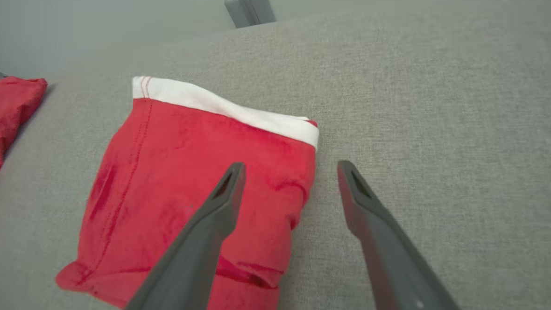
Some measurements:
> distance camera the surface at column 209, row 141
From the lens, the surface at column 209, row 141 is about 162 mm away.
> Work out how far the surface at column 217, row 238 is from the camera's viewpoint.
The surface at column 217, row 238 has a depth from the camera of 78 mm.
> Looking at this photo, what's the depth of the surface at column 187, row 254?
The surface at column 187, row 254 appears at a camera distance of 66 mm.
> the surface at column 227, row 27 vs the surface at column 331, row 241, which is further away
Given the surface at column 227, row 27 and the surface at column 331, row 241, the farther one from the lens is the surface at column 227, row 27.
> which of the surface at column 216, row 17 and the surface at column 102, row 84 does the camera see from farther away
Of the surface at column 216, row 17 and the surface at column 102, row 84, the more remote from the camera is the surface at column 216, row 17.
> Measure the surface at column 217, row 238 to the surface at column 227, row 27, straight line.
The straight-line distance between the surface at column 217, row 238 and the surface at column 227, row 27 is 660 mm.
